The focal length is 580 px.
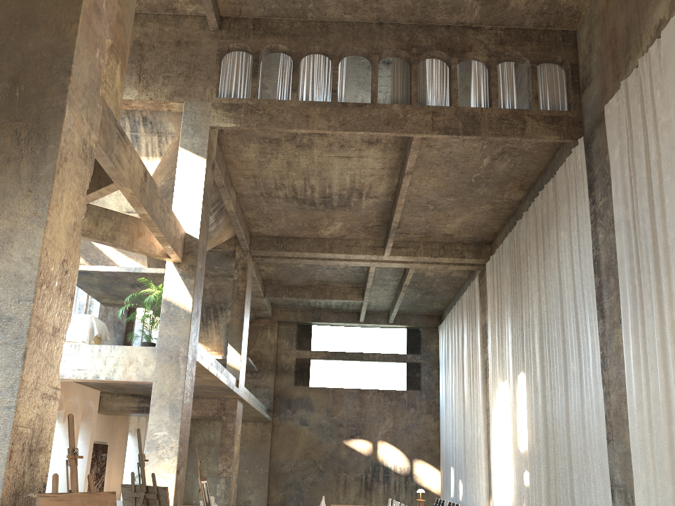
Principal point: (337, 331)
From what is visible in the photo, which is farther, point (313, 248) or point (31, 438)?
point (313, 248)

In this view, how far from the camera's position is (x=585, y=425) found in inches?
449

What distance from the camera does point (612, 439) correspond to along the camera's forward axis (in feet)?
34.8

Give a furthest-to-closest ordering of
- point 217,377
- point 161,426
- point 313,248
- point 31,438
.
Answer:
1. point 313,248
2. point 217,377
3. point 161,426
4. point 31,438

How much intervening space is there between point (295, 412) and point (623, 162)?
1996cm

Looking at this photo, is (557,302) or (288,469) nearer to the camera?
(557,302)

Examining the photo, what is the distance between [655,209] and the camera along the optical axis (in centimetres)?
923

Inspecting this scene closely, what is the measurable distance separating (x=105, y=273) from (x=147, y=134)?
341 centimetres

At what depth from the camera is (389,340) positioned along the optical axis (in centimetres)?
5720

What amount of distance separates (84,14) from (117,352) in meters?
7.66

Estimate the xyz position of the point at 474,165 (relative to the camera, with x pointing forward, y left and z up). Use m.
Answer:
(14.59, -3.46, 4.19)

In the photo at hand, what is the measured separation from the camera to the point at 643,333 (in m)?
9.34

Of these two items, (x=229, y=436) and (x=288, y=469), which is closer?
(x=229, y=436)

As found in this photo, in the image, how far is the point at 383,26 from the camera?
42.5 ft

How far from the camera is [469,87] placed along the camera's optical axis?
18234 mm

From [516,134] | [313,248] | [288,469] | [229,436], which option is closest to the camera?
[516,134]

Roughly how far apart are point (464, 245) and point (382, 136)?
7.09m

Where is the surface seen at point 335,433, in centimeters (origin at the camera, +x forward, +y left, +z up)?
(2742, 11, -483)

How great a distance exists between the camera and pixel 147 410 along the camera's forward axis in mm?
18154

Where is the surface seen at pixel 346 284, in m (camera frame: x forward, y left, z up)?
(24.40, -0.37, 1.95)

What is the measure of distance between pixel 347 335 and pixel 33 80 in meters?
53.4

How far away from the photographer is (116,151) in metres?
7.98

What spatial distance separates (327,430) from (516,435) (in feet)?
43.1
